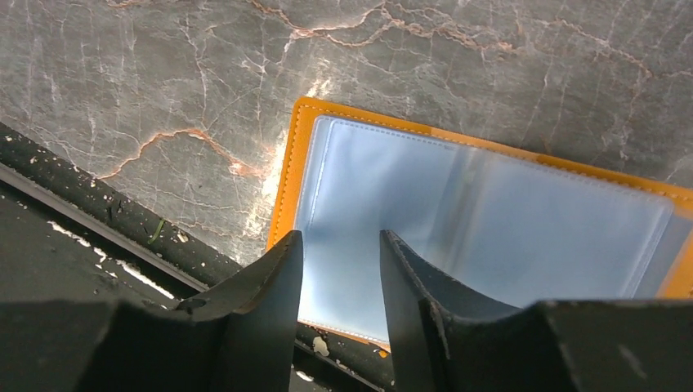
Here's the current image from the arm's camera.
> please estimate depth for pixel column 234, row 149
Around 16.4 centimeters.
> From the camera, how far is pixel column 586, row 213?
Estimated at 13.8 centimeters.
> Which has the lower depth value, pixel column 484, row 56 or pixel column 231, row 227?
It looks like pixel column 484, row 56 is nearer.
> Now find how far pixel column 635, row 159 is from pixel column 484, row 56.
Around 7.1 centimeters.
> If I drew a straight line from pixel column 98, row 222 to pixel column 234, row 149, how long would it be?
Best guess: 10.4 centimeters.
